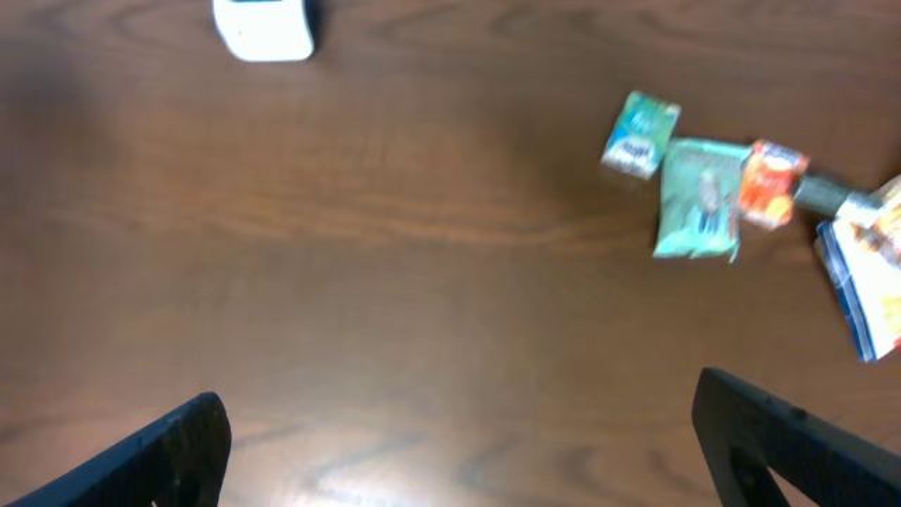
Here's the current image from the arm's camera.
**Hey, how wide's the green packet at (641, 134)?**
5.4 centimeters

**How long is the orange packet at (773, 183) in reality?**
8.2 centimeters

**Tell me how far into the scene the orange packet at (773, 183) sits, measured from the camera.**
43.9 centimeters

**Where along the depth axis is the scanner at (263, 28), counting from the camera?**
45.9 centimeters

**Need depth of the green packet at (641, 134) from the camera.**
45.3 centimeters

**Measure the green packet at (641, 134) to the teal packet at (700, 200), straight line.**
8.6 centimeters

